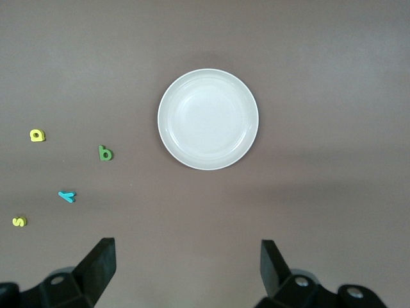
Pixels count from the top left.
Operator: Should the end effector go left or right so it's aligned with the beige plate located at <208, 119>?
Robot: Right
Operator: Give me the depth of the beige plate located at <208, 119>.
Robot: 505mm
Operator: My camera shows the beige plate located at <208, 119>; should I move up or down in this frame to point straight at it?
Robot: Up
